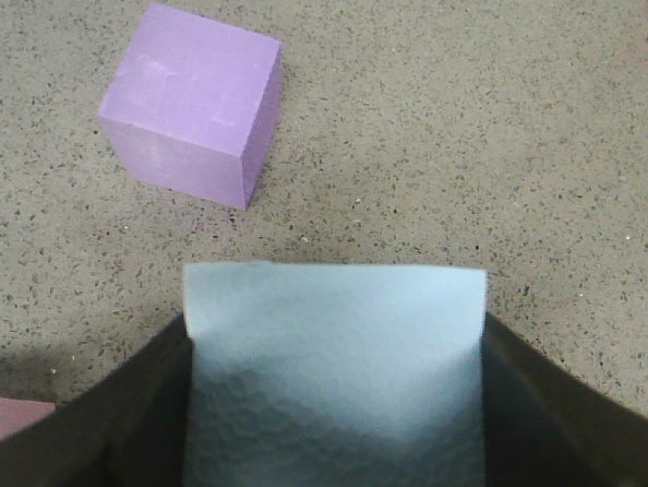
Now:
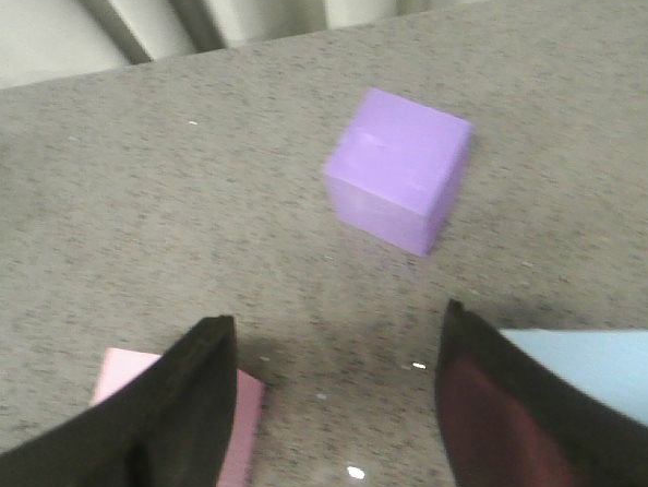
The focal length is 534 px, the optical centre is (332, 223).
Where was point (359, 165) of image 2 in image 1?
[142, 100]
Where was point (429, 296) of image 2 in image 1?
[256, 253]
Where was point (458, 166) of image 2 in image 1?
[270, 95]
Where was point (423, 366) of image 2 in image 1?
hidden
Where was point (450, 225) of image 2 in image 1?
[271, 169]
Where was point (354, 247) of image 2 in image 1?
[158, 210]
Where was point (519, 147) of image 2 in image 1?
[336, 75]
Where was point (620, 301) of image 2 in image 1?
[454, 227]
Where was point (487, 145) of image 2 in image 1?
[300, 75]
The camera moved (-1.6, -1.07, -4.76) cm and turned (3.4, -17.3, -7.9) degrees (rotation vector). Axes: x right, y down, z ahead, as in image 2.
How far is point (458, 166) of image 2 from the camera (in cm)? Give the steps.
Same point in image 1: (270, 95)
Lens distortion: small
Corrected for the turn = (270, 95) rotated by (-3.4, 17.3, 7.9) degrees = (448, 130)
Disparity in y = 130 - 166 = -36 px
Pixels from centre = 130 - 223 = -93 px
Depth = (focal length * move down - pixels from centre * move ahead) / disparity = (534 * (-1.07) - (-93) * (-4.76)) / (-36) = (-571.38 - 442.68) / (-36) = -1014.06 / (-36) = 28.2 cm
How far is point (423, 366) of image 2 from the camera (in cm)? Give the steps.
Same point in image 1: hidden, so can't triangulate
Depth ~ 28.9 cm
